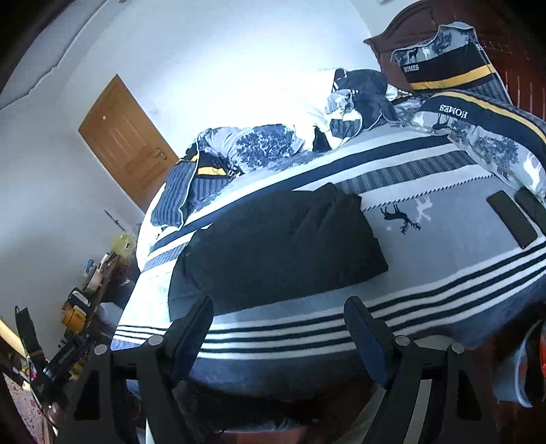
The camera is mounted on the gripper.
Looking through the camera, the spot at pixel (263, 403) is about 29.1 cm away.
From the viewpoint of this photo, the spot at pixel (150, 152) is 196.0 cm away.
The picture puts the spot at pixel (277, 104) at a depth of 93.0 cm.
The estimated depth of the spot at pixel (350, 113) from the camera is 75.4 cm.
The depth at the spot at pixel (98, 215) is 178.4 cm.
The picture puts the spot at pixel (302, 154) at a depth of 90.7 cm.
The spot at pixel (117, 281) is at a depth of 152.3 cm.
